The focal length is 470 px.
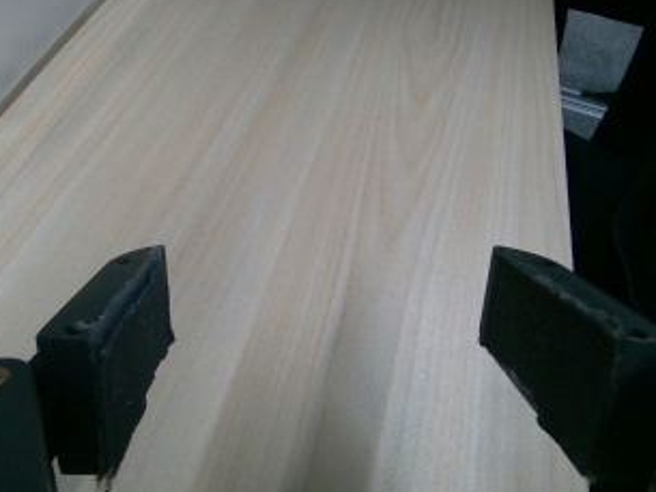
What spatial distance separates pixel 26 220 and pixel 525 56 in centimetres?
25.5

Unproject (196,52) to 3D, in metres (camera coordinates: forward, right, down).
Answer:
(0.217, -0.062, -0.092)

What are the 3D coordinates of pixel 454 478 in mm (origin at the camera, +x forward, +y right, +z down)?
(134, 35, 65)

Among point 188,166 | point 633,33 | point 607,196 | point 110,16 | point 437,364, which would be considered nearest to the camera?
point 437,364

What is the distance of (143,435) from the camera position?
124 millimetres

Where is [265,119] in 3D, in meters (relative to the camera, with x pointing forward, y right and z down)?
(0.200, -0.027, -0.055)

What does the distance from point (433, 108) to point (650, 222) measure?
0.477ft

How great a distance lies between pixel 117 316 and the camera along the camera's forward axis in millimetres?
72

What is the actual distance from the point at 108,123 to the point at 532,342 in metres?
0.172

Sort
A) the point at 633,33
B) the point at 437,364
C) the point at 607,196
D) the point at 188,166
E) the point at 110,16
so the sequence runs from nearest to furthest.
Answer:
the point at 437,364, the point at 188,166, the point at 110,16, the point at 607,196, the point at 633,33

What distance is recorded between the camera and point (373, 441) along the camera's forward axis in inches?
5.33

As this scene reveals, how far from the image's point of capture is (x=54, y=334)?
0.209 feet

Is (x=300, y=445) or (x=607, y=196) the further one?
(x=607, y=196)

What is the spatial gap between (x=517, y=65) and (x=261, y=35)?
0.136 meters

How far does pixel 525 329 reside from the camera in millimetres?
88

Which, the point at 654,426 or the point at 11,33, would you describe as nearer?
the point at 654,426

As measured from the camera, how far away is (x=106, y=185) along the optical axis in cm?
16.6

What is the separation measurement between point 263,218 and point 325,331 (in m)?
0.049

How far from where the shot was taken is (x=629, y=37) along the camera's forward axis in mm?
1586

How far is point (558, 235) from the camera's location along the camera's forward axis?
193mm

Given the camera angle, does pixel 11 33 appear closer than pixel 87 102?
Yes

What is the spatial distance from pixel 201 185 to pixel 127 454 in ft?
0.314

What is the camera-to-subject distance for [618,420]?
0.231ft
